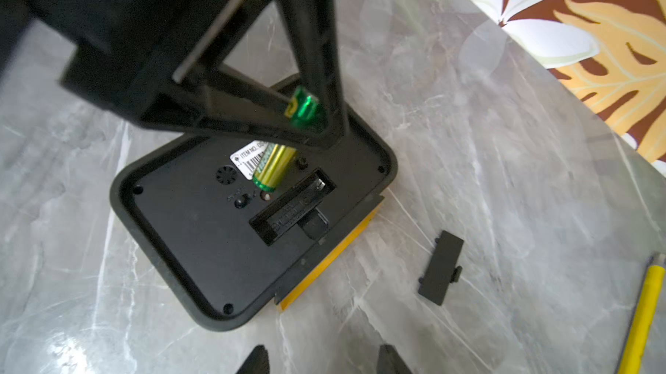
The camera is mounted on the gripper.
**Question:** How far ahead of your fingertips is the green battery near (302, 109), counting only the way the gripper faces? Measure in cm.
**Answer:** Something like 4.9 cm.

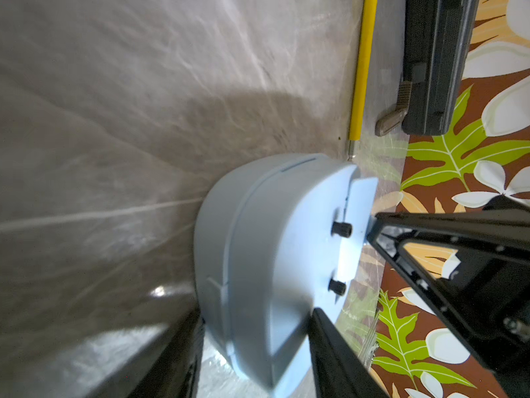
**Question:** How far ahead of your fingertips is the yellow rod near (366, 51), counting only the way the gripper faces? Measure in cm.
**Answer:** Something like 14.7 cm.

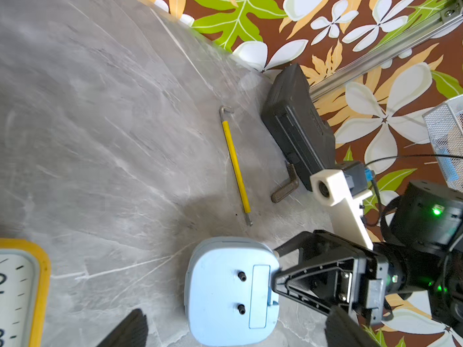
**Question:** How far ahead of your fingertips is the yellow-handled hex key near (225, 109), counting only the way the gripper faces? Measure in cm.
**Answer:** Something like 32.3 cm.

